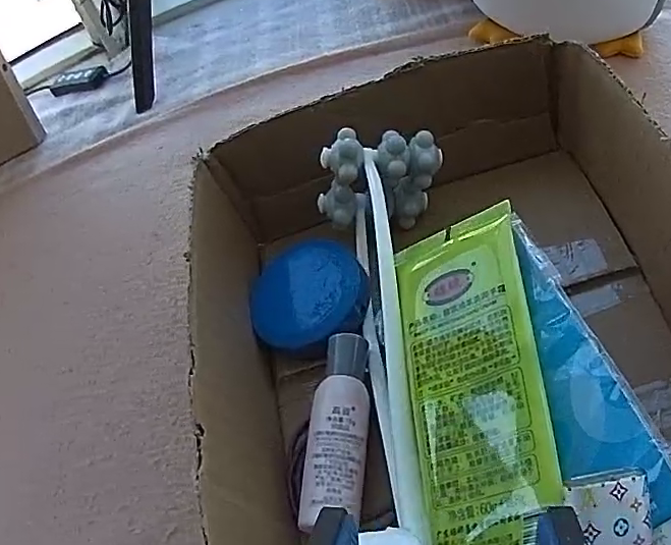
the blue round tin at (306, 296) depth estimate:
9.8 inches
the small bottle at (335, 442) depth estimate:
8.1 inches
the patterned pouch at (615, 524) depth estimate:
5.2 inches
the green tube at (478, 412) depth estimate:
6.6 inches
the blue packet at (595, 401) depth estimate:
6.1 inches
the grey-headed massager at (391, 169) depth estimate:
9.7 inches
